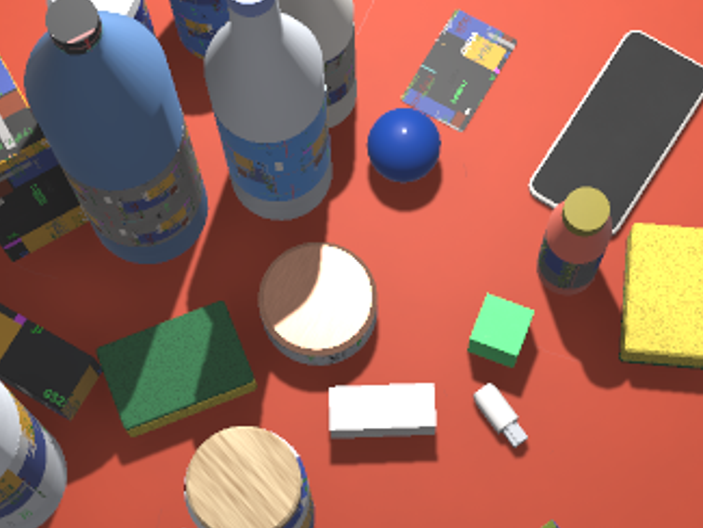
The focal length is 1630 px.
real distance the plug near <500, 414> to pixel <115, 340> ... 27.9 centimeters
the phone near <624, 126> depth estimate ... 122.1 centimeters
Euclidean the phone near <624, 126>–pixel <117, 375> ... 41.5 centimeters
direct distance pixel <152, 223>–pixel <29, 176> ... 9.0 centimeters
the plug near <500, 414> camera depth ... 115.0 centimeters
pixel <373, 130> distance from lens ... 118.9 centimeters
